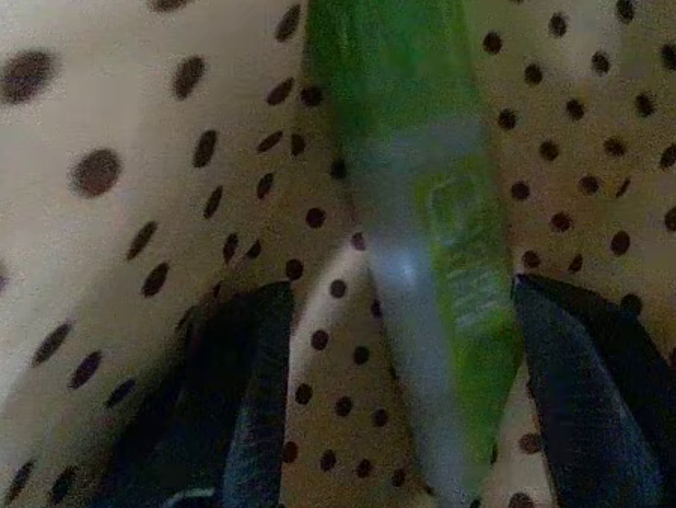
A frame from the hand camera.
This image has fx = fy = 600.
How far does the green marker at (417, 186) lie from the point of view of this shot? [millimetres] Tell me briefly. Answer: It's about 98 millimeters away.
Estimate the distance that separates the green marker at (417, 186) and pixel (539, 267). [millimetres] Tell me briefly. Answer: About 28 millimeters apart.
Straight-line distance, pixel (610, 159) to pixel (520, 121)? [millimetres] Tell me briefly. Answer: Roughly 17 millimeters.
